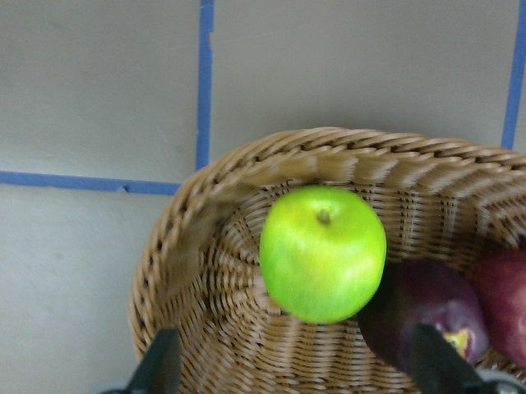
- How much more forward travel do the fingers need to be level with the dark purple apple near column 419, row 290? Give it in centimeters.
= 8
